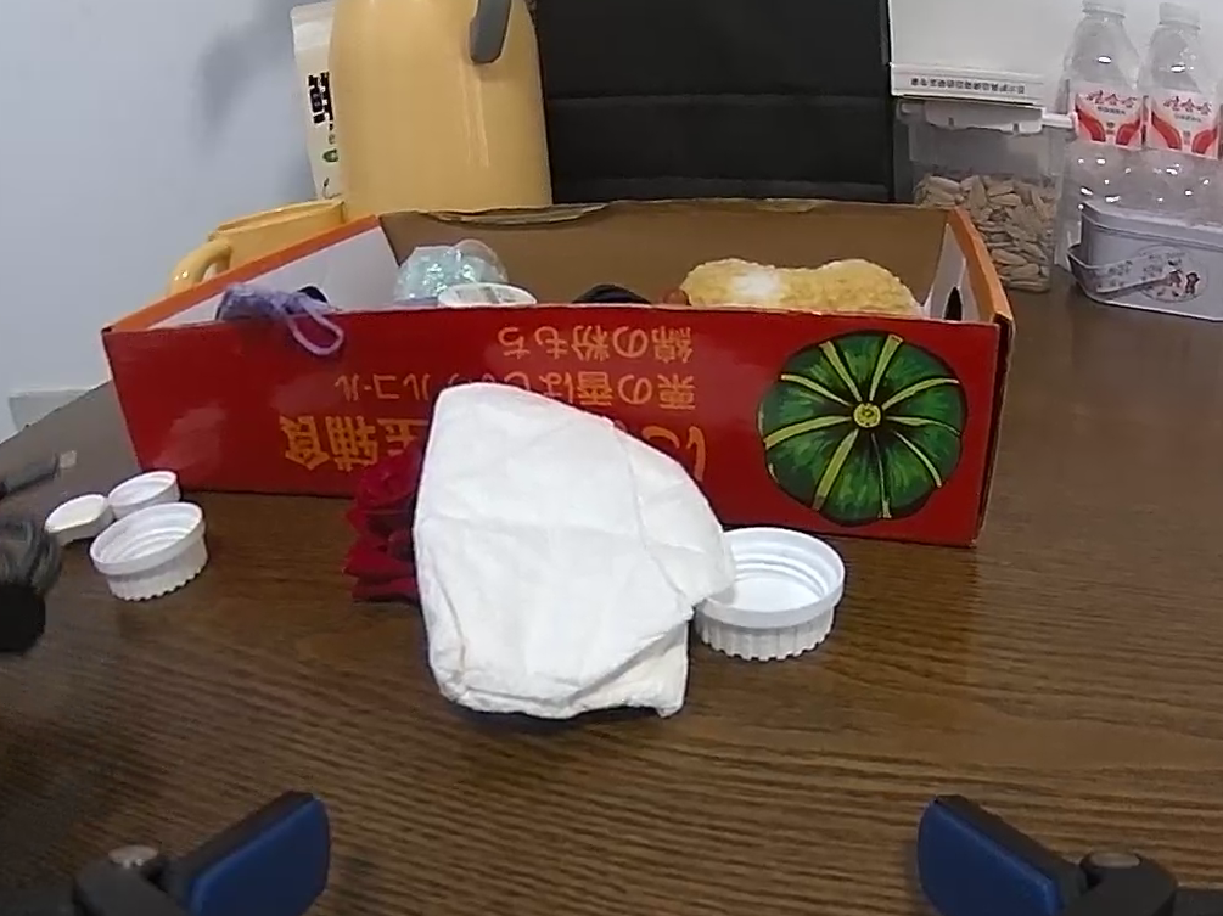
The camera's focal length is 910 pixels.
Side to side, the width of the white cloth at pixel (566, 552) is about 0.078 m.
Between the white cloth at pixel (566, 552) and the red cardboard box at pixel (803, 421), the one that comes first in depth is the white cloth.
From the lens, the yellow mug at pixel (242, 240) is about 0.516 m away.
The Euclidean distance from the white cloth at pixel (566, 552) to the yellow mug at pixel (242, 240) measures 0.437 m.
